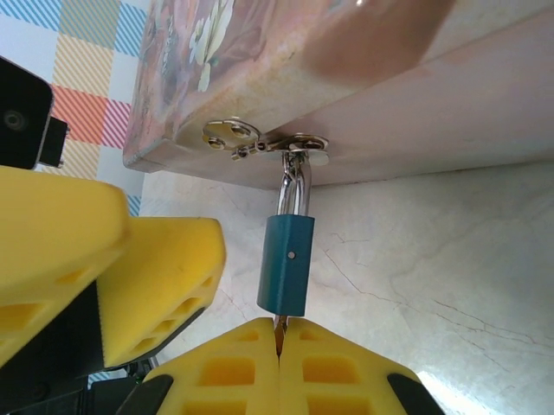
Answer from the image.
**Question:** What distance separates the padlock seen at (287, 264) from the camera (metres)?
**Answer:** 0.08

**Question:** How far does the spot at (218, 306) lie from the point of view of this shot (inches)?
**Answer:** 11

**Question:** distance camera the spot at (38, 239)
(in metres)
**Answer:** 0.06

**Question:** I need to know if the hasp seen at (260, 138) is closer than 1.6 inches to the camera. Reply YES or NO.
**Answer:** NO

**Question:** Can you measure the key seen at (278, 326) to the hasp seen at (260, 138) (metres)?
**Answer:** 0.05

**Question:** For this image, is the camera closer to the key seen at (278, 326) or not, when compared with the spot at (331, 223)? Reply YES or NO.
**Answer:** YES

